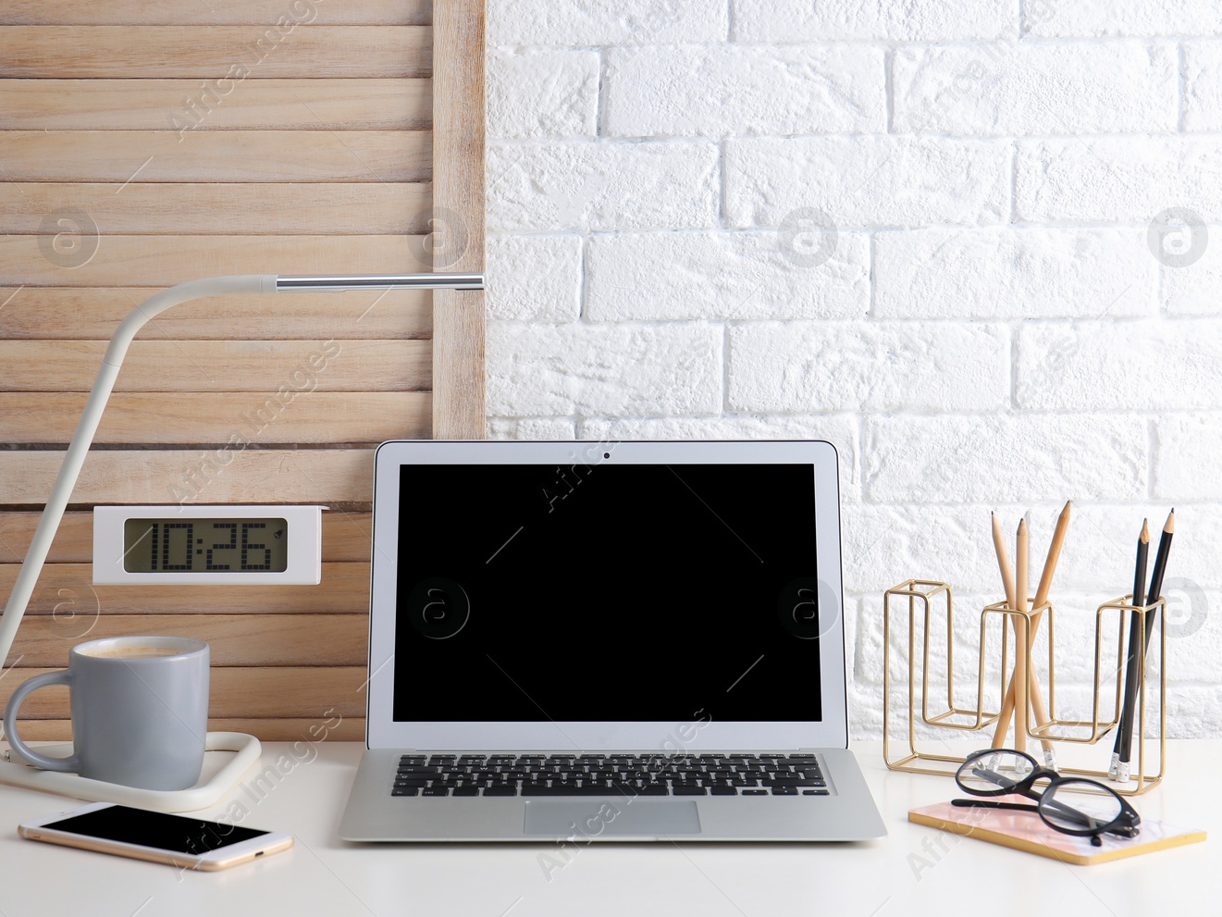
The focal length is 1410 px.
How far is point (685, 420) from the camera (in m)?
1.06
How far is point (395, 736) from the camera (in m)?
0.95
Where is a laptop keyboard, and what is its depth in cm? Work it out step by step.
Location: (609, 774)
Opposite edges: (393, 783), (822, 774)
Apparent size = sqrt((822 - 393)**2 + (783 - 774)**2) = 429 px
Actual size ~ 27.3 cm
Distance = focal length * actual size / apparent size = 1410 * 27.3 / 429 = 89.7 cm
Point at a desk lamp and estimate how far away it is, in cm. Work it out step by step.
Location: (54, 517)
Opposite edges: (31, 784), (263, 278)
Apparent size = sqrt((263 - 31)**2 + (784 - 278)**2) = 557 px
Actual size ~ 36.7 cm
Distance = focal length * actual size / apparent size = 1410 * 36.7 / 557 = 92.9 cm
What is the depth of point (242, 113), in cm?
103.1
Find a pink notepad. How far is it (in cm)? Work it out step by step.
Location: (1045, 836)
Opposite edges: (907, 815), (1203, 839)
Apparent size = sqrt((1203 - 907)**2 + (839 - 815)**2) = 297 px
Actual size ~ 17.4 cm
Distance = focal length * actual size / apparent size = 1410 * 17.4 / 297 = 82.6 cm
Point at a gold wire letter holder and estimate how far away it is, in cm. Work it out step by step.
Location: (991, 709)
Opposite edges: (882, 673), (1166, 697)
Apparent size = sqrt((1166 - 882)**2 + (697 - 673)**2) = 285 px
Actual size ~ 20.1 cm
Distance = focal length * actual size / apparent size = 1410 * 20.1 / 285 = 99.4 cm
